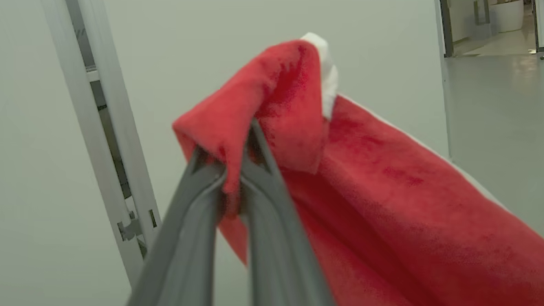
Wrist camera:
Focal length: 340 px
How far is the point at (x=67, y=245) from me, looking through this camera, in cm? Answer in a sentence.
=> From where the picture was taken, the point at (x=67, y=245) is about 51.4 cm away.
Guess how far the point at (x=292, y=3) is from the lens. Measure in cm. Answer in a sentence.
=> Relative to the camera, the point at (x=292, y=3) sits at a depth of 69.8 cm.
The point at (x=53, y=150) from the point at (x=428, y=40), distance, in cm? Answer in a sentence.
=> The point at (x=53, y=150) and the point at (x=428, y=40) sit about 101.6 cm from each other.
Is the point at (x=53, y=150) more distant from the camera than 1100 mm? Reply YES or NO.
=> NO
